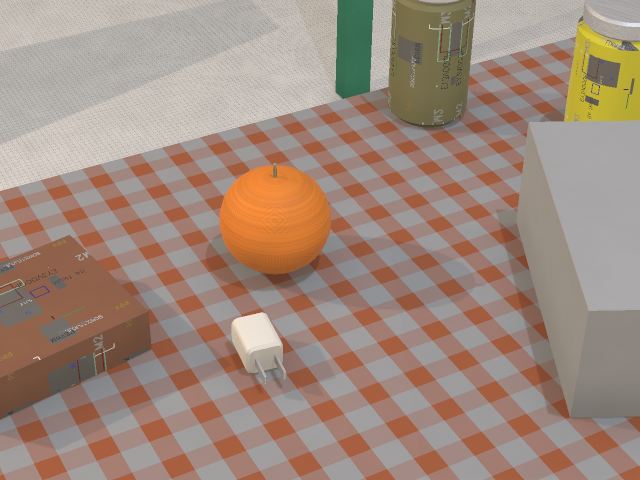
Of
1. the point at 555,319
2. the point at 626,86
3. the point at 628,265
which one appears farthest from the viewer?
the point at 626,86

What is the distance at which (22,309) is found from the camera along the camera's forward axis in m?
0.839

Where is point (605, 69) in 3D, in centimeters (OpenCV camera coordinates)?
(21.0, -12.5, 97.9)

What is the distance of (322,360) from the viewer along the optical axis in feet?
2.803

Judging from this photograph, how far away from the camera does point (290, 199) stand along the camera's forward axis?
884 millimetres

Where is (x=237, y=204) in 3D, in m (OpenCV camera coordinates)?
(-0.055, -0.024, 0.889)

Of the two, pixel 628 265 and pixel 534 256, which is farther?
pixel 534 256

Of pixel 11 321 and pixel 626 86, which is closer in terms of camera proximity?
pixel 11 321

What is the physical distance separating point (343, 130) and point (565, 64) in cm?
22.6

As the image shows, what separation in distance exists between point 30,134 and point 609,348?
171.8cm

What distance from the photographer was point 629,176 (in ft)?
2.865

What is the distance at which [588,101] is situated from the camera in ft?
3.287

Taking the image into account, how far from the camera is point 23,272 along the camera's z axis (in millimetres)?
869

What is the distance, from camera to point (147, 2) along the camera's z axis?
2752 millimetres

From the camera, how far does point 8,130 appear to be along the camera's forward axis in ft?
7.712

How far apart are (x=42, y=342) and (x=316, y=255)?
0.655 ft

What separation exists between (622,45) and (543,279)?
0.198m

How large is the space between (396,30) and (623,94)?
183 millimetres

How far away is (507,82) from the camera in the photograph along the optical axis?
114.1 cm

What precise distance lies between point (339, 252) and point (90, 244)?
177 millimetres

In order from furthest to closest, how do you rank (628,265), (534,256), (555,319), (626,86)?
(626,86) > (534,256) > (555,319) > (628,265)

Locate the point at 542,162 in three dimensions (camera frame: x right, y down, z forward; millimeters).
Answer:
(148, -51, 886)
